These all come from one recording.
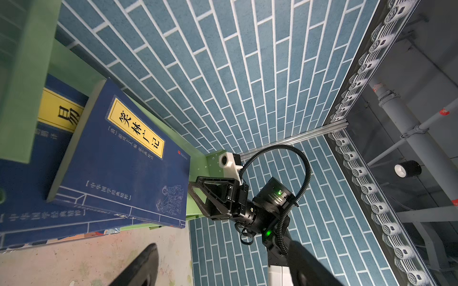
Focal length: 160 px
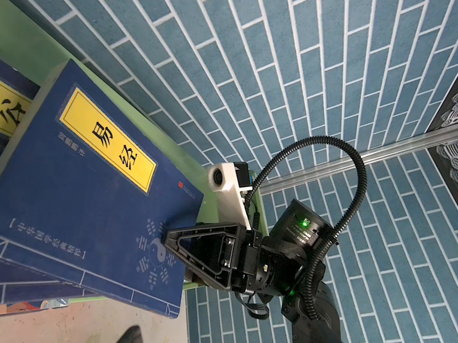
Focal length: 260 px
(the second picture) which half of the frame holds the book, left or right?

left

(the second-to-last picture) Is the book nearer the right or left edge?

left

